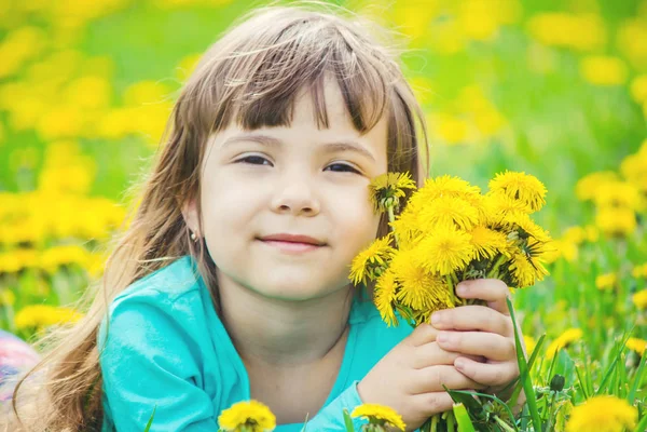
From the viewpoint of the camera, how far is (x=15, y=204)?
3482 millimetres

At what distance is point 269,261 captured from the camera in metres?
1.81

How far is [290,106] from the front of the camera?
185cm

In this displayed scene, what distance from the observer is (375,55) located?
6.82ft

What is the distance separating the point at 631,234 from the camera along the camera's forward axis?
2877mm

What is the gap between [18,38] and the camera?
5.83m

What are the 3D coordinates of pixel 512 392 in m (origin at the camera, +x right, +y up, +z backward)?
(0.35, -0.33, -1.72)

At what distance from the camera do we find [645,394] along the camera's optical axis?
183 centimetres

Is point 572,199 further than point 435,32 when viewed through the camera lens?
No

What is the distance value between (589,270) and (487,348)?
1.13 meters

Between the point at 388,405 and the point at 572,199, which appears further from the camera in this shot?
the point at 572,199

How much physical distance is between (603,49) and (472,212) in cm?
430

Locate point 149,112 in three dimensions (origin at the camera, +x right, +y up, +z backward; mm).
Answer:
(-860, 509, -4586)

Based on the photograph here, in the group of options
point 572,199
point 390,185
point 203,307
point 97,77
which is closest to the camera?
point 390,185

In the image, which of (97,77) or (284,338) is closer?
(284,338)

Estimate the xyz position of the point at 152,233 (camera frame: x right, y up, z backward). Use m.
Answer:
(-0.41, -0.04, -2.23)

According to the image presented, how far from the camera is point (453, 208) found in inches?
58.7

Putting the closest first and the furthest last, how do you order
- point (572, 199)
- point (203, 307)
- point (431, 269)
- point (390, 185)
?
1. point (431, 269)
2. point (390, 185)
3. point (203, 307)
4. point (572, 199)

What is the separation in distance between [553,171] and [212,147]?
2.10 metres

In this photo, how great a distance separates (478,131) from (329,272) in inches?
102

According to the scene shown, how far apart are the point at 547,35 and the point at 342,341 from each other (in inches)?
154

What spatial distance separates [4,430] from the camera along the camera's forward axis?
2.08 meters

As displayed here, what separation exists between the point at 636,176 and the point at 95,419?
193cm
